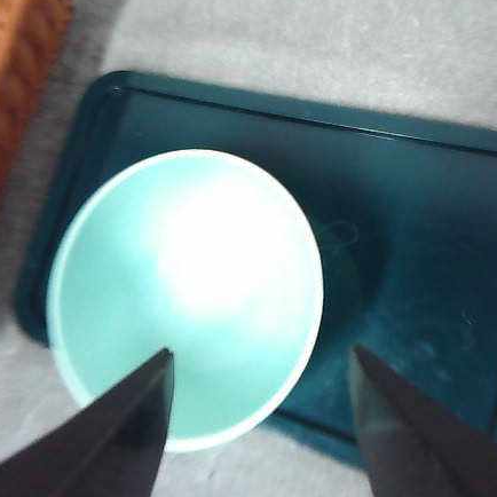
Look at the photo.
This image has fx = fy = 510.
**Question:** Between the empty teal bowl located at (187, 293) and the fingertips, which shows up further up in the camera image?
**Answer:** the empty teal bowl located at (187, 293)

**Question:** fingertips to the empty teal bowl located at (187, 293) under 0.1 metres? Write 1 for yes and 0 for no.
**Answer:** 0

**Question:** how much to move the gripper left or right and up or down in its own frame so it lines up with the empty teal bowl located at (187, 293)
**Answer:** left 0.038 metres, then down 0.051 metres

